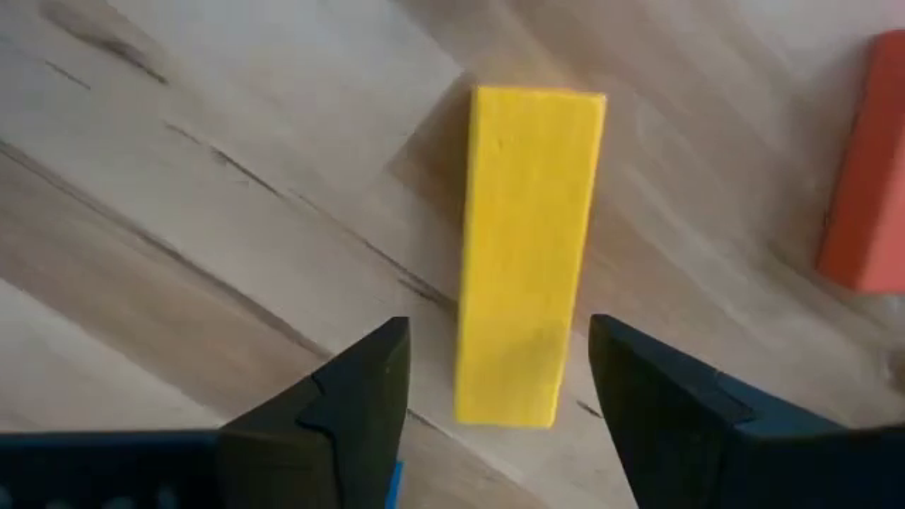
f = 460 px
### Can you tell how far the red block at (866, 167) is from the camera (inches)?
4.4in

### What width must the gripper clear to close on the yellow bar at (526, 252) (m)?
0.028m

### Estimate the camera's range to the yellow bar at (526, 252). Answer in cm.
10.8cm

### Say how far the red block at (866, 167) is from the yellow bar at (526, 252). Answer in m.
0.087m

